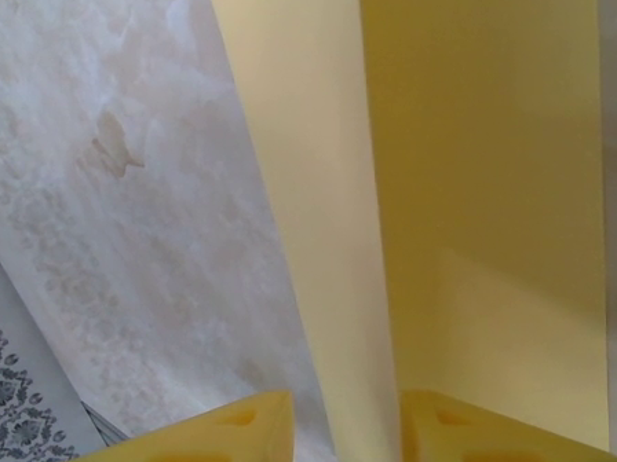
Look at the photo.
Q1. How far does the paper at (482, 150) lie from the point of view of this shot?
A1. about 0.093 m

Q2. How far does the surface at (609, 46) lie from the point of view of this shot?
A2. about 0.076 m

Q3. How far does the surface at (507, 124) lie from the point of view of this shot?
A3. about 0.088 m

